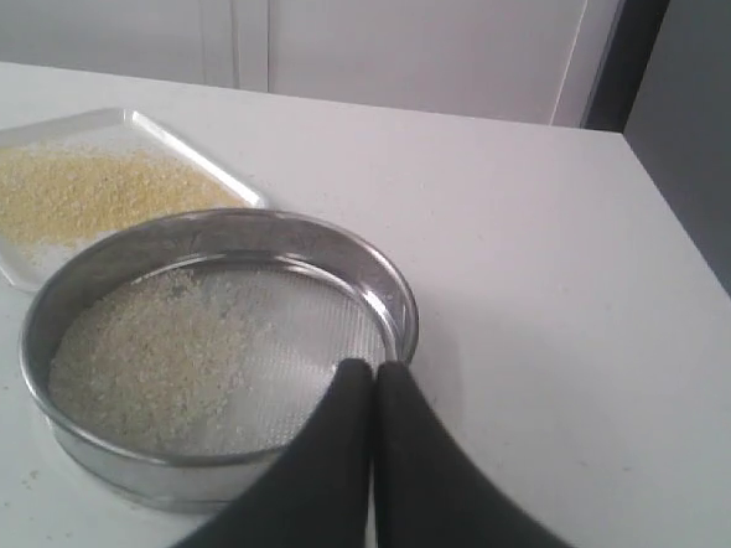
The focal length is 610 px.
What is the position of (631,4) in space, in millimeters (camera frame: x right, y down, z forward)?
(390, -396, 883)

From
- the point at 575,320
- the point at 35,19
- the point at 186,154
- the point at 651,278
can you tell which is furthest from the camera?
the point at 35,19

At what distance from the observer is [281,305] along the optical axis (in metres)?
0.420

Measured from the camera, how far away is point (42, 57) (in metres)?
1.002

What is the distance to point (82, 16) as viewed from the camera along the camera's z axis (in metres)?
0.957

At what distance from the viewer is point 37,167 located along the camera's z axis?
0.522 metres

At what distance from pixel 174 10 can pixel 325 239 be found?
70.2cm

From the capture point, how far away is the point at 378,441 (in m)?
0.093

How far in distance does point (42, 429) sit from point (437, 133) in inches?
19.11

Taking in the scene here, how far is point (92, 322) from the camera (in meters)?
0.385

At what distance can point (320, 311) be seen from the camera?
1.375 ft

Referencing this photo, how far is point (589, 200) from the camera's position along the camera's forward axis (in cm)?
58.3

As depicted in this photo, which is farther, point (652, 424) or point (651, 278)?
point (651, 278)

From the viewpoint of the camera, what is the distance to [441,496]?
2.87 inches

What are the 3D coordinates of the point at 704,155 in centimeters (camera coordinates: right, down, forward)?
(37.9, -13.2, 67.8)

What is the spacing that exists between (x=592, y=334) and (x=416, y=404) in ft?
1.199

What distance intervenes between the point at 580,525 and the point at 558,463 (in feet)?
0.117

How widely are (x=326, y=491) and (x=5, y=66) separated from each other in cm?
78.3

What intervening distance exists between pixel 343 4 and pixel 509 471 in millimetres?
796

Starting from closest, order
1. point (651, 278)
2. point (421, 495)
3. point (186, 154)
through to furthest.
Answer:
1. point (421, 495)
2. point (651, 278)
3. point (186, 154)

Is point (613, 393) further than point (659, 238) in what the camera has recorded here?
No

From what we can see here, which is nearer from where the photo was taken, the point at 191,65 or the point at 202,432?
the point at 202,432

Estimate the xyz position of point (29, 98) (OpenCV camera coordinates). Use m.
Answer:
(-0.346, -0.181, 0.634)
